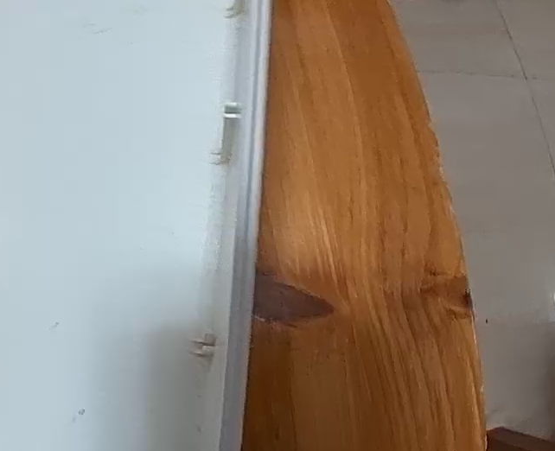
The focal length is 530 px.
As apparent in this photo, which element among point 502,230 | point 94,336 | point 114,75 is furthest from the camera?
point 502,230

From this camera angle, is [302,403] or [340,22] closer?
[302,403]

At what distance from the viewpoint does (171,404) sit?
0.148 metres

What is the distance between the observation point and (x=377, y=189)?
179 mm

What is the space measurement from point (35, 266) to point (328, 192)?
0.098 meters

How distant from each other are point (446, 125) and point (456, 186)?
0.116m

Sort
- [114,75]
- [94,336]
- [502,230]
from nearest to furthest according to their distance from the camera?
[94,336]
[114,75]
[502,230]

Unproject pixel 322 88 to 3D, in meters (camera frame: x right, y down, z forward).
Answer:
(0.017, -0.049, 0.187)

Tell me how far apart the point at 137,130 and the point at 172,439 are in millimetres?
99

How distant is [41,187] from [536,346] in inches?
35.42

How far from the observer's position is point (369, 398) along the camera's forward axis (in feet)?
0.529

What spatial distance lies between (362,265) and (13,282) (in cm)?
11.2

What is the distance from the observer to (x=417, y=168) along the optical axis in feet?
0.600

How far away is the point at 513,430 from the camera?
81.1 centimetres

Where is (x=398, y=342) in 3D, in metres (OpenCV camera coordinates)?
(0.040, 0.036, 0.167)

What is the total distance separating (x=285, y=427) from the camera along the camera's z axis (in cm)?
15.6

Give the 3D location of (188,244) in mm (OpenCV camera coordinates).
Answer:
(-27, 6, 161)

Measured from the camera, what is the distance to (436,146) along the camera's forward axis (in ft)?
0.611

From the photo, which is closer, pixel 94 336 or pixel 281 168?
pixel 94 336

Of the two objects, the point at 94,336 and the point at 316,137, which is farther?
the point at 316,137

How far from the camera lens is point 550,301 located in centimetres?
87.7

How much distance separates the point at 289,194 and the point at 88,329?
77 millimetres

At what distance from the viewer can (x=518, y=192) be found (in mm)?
922
